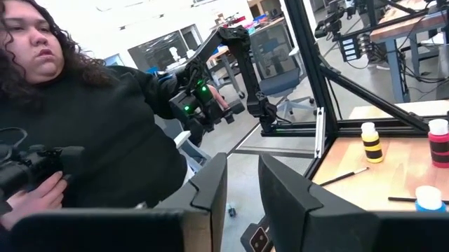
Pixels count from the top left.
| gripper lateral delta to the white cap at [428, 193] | 28.3 cm to the right. |
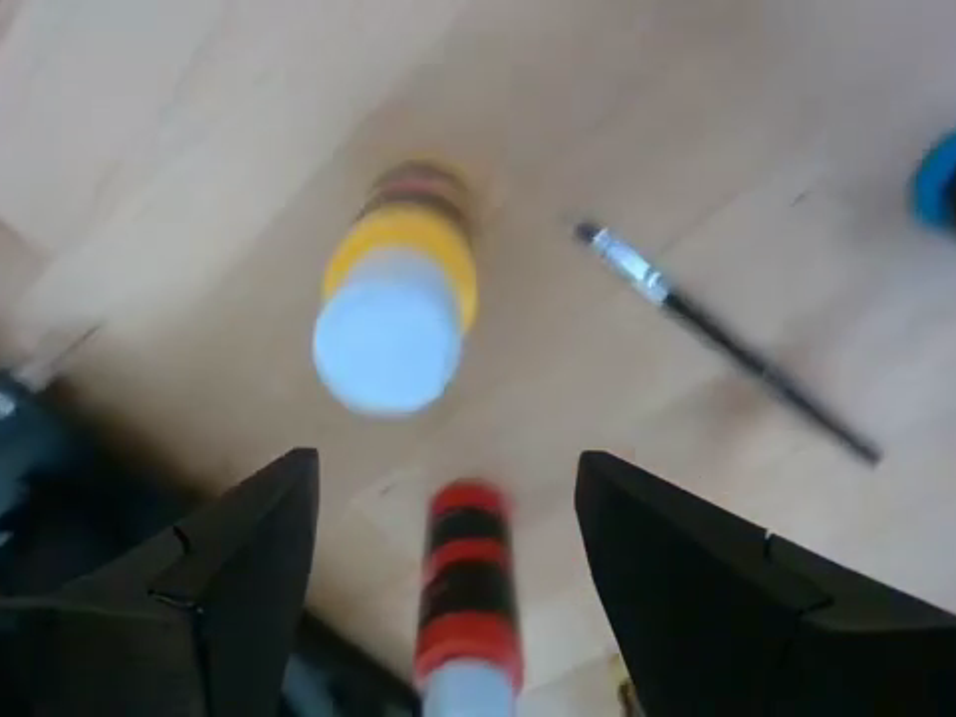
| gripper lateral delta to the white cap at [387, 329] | 1.0 cm to the left. |
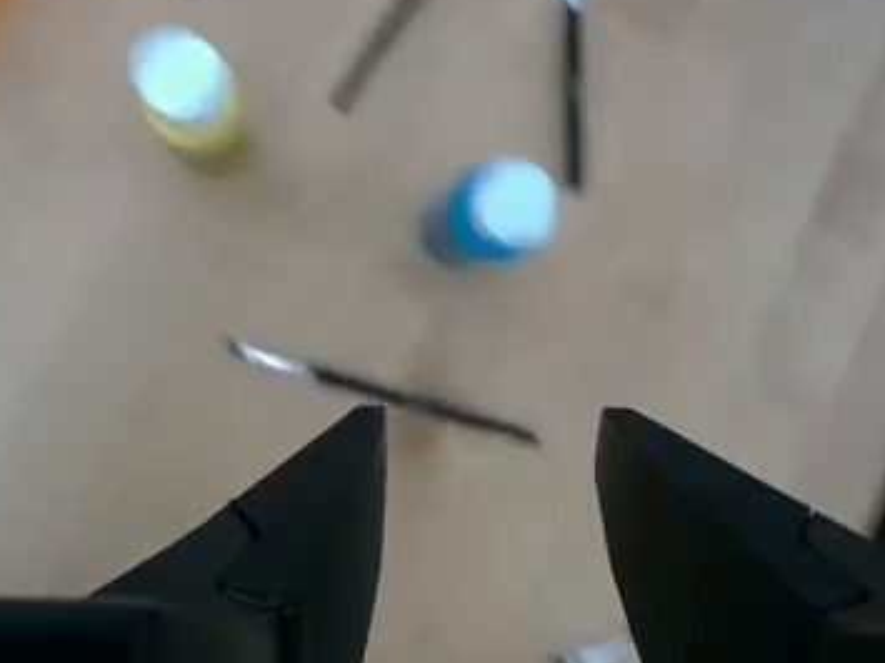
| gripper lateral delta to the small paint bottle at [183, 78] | 8.2 cm to the left. |
